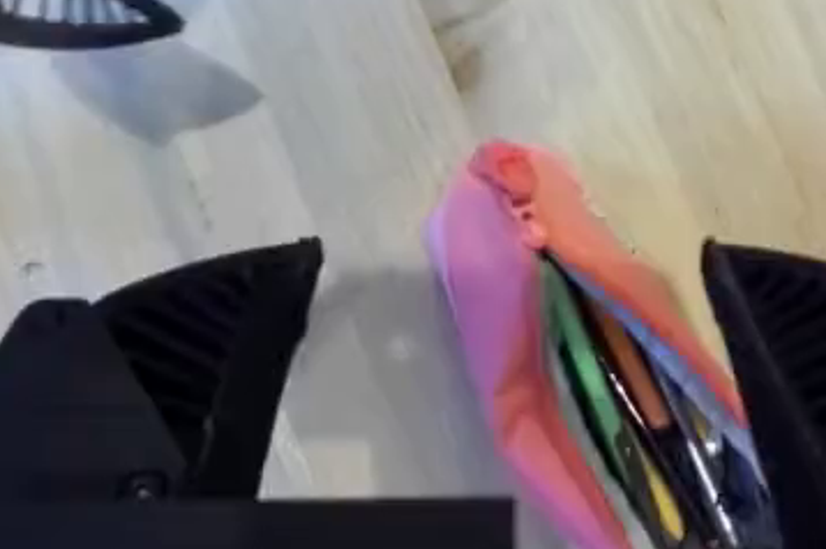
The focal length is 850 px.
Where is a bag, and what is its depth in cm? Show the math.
Position in the image: (610, 395)
Edges: (493, 427), (693, 332)
Size in pixels = sqrt((693 - 493)^2 + (427 - 332)^2) = 221 px
Real size ≈ 9.4 cm
Depth = focal length * real size / size in pixels = 850 * 9.4 / 221 = 36.2 cm
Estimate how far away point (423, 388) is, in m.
0.419
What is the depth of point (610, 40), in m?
0.443
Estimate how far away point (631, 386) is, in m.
0.382
